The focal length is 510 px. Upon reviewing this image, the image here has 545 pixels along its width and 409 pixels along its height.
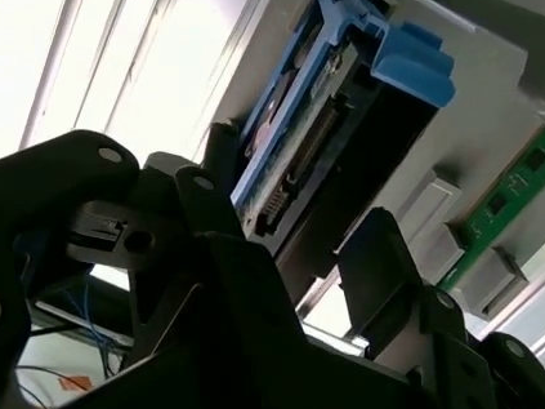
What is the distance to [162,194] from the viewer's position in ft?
0.368

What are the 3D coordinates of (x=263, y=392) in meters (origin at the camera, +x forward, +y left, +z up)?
(0.065, 0.001, -0.024)

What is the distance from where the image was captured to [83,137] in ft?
0.351

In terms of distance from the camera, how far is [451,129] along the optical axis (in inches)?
10.46

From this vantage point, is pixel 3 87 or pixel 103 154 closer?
pixel 103 154

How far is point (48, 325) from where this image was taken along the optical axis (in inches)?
47.56

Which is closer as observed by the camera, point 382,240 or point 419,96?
point 419,96

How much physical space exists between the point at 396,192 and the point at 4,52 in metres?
0.220

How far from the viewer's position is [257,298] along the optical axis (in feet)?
0.268

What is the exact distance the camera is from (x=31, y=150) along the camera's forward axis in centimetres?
9.7

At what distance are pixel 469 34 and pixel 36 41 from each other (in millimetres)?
212

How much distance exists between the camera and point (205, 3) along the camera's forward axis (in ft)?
0.812

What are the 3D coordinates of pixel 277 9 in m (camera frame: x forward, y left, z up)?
(0.242, -0.002, 0.091)

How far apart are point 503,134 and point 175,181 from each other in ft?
0.690

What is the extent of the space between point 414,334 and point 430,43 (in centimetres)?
6.1

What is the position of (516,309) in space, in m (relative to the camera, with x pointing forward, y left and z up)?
(0.334, -0.160, -0.069)

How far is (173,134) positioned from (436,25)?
5.65 inches

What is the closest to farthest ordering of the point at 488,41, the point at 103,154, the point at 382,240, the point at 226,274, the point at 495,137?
the point at 226,274 → the point at 103,154 → the point at 382,240 → the point at 488,41 → the point at 495,137

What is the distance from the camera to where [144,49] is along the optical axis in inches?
10.21

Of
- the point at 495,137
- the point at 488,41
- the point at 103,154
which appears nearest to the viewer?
the point at 103,154

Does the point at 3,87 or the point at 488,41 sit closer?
the point at 488,41

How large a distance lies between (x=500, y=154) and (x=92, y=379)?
1348 mm

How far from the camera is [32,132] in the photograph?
0.283 meters
